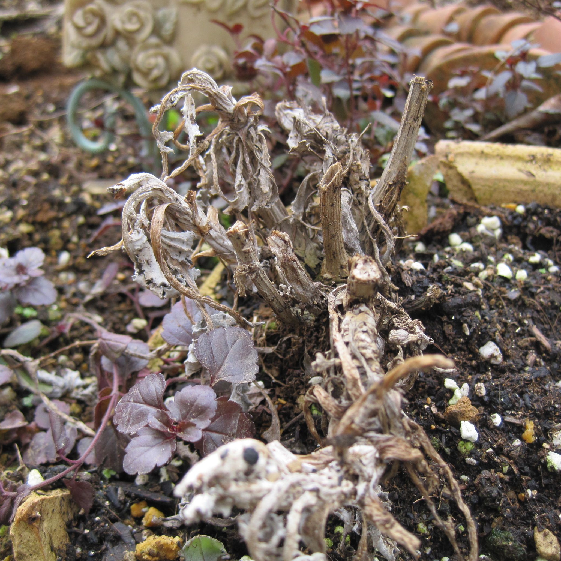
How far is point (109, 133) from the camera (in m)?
0.386
